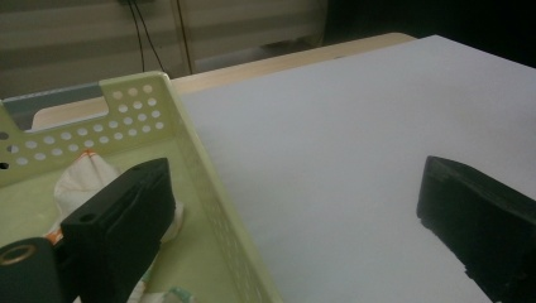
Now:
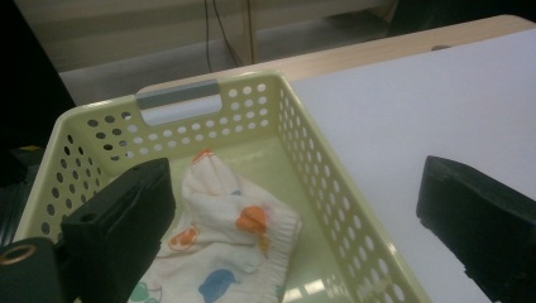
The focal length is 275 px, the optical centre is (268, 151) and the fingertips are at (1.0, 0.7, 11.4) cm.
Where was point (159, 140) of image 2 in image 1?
[40, 148]
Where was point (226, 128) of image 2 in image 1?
[118, 132]
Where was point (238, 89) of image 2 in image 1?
[122, 90]
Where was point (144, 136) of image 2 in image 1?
[20, 145]
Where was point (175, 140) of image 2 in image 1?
[59, 148]
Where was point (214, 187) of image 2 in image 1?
[90, 184]
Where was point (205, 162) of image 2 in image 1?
[84, 162]
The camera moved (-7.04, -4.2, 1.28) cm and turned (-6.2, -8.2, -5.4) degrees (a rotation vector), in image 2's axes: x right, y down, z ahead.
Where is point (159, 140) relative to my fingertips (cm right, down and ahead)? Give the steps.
Match in image 1: (40, 148)
Lens distortion: small
Without the rotation = (40, 148) rotated by (6.2, 8.2, 5.4) degrees = (100, 102)
Parallax in x = 100 - 159 = -59 px
Pixels from centre = 100 - 268 = -168 px
Depth = (focal length × move right - pixels from centre × move ahead) / parallax = (275 × (-7.04) - (-168) × 1.28) / (-59) = (-1936 - (-215.04)) / (-59) = -1720.96 / (-59) = 29.2 cm
Right of the camera = (x - centre x) × depth / focal length = (159 - 268) × 29.2 / 275 = -11.6 cm
Down from the camera = (y - centre y) × depth / focal length = (140 - 151) × 29.2 / 275 = -1.2 cm
From the fingertips = (right, down, depth) - fingertips = (-11.6, -1.2, 29.2) - (1.0, 0.7, 11.4) = (-12.6, -1.9, 17.8) cm
Between the fingers? no
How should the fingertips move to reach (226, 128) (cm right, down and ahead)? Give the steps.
Match in image 1: (118, 132)
Lens distortion: small
Without the rotation = (118, 132) rotated by (6.2, 8.2, 5.4) degrees = (167, 92)
Parallax in x = 167 - 226 = -59 px
Pixels from centre = 167 - 268 = -101 px
Depth = (focal length × move right - pixels from centre × move ahead) / parallax = (275 × (-7.04) - (-101) × 1.28) / (-59) = (-1936 - (-129.28)) / (-59) = -1806.72 / (-59) = 30.6 cm
Right of the camera = (x - centre x) × depth / focal length = (226 - 268) × 30.6 / 275 = -4.7 cm
Down from the camera = (y - centre y) × depth / focal length = (128 - 151) × 30.6 / 275 = -2.6 cm
From the fingertips = (right, down, depth) - fingertips = (-4.7, -2.6, 30.6) - (1.0, 0.7, 11.4) = (-5.7, -3.3, 19.2) cm
Between the fingers? no
